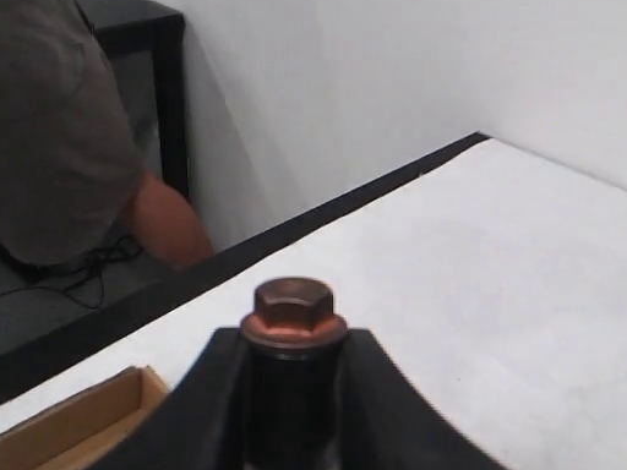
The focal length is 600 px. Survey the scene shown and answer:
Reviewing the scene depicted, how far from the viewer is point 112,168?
2.909ft

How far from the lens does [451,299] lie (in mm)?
573

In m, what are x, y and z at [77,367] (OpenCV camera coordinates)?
(-0.187, 0.105, 0.478)

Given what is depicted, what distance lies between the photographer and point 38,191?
82.3 cm

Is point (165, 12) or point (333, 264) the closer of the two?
point (333, 264)

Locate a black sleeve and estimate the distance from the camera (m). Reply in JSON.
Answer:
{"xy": [293, 413], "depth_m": 0.109}

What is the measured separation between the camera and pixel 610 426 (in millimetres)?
471

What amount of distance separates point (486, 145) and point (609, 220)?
0.644ft

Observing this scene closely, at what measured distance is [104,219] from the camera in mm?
929

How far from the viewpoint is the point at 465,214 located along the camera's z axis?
27.16 inches

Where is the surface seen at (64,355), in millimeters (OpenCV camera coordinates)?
(-202, 98, 489)

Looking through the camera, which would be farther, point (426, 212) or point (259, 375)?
point (426, 212)

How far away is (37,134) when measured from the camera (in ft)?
2.524

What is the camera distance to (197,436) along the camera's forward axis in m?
0.079

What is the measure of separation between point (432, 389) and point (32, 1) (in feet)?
2.048

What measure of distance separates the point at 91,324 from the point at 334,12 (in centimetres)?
66.7

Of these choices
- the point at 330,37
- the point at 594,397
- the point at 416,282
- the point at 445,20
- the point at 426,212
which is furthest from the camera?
the point at 330,37

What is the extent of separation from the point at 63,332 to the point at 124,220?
0.524 meters
